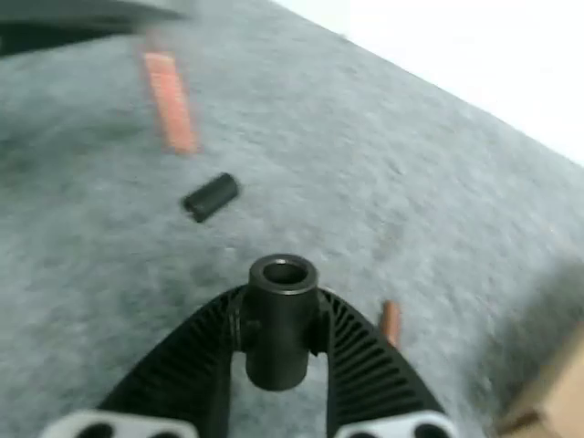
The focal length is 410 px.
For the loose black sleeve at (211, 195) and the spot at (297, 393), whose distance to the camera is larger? The loose black sleeve at (211, 195)
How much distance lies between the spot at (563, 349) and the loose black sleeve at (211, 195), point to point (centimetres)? 21.4 centimetres
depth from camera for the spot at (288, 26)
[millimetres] 447 millimetres
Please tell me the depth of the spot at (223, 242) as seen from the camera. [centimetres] 23.4 centimetres
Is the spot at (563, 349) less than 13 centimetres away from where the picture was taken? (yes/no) No
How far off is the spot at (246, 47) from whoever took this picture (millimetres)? 392 millimetres
